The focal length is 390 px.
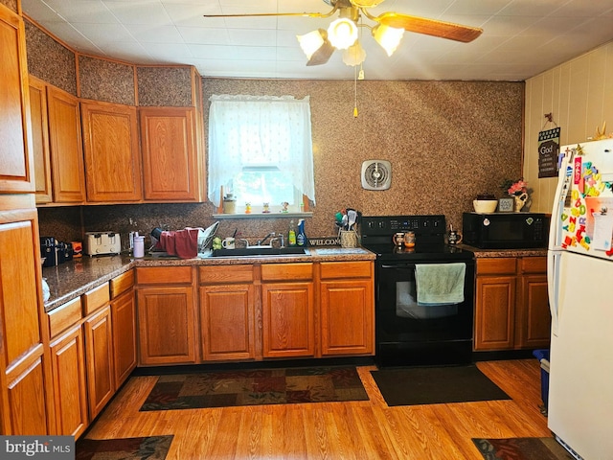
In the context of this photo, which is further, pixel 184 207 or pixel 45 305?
pixel 184 207

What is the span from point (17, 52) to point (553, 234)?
259 cm

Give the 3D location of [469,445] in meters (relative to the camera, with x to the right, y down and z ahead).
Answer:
(0.89, 1.17, 2.10)

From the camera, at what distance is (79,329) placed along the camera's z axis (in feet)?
6.75

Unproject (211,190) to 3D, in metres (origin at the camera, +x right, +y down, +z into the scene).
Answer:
(-0.84, -0.35, 3.43)

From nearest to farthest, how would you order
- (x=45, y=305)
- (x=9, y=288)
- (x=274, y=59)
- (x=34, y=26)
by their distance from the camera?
(x=9, y=288) → (x=45, y=305) → (x=34, y=26) → (x=274, y=59)

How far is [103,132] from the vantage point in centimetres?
287

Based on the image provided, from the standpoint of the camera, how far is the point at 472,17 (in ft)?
7.40

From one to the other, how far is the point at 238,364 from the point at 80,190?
1.74m

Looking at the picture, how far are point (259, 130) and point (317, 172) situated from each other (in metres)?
0.64

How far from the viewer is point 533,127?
350cm

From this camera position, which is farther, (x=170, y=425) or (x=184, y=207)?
(x=184, y=207)

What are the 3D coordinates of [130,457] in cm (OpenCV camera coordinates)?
(-92, 119, 203)

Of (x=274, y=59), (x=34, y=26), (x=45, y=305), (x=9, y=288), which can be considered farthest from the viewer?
(x=274, y=59)

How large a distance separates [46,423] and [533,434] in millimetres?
2488

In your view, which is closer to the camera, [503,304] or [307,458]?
[307,458]

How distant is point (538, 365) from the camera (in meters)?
3.03

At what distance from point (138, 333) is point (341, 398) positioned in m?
1.54

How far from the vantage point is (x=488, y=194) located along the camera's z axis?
3645 millimetres

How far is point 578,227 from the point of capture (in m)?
1.92

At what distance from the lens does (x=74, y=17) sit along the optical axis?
221 centimetres

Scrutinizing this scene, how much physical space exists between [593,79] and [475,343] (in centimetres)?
215

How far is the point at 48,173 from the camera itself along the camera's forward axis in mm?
2381
